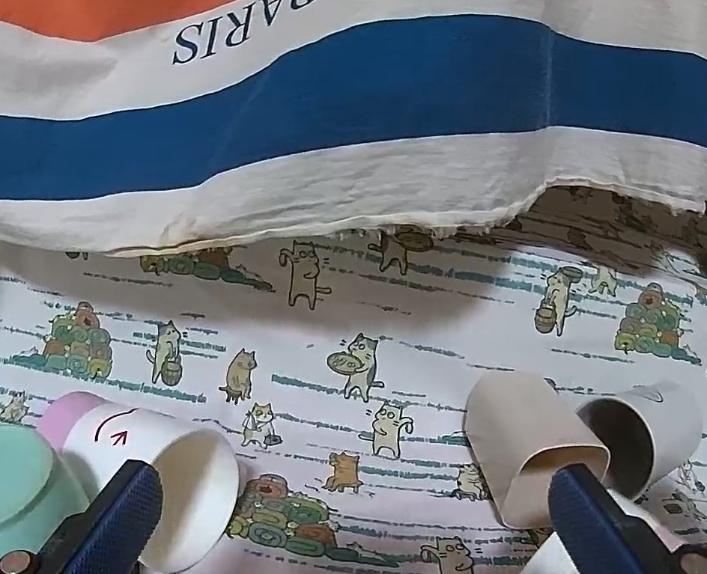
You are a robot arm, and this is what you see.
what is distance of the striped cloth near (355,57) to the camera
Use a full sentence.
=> The z-distance from the camera to the striped cloth near (355,57) is 21.2cm.
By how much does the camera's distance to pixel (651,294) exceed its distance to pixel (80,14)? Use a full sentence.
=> The offset in depth of pixel (651,294) relative to pixel (80,14) is 5.8cm.
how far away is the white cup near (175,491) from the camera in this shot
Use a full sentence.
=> The camera is separated from the white cup near (175,491) by 23.4cm.
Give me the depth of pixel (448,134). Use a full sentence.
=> The estimated depth of pixel (448,134) from the camera is 21.8cm.
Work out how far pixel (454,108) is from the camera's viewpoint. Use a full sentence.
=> Relative to the camera, pixel (454,108) sits at a depth of 21.4cm.
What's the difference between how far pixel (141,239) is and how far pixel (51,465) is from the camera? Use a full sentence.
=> Pixel (141,239) is more remote from the camera than pixel (51,465) by 12.6cm.
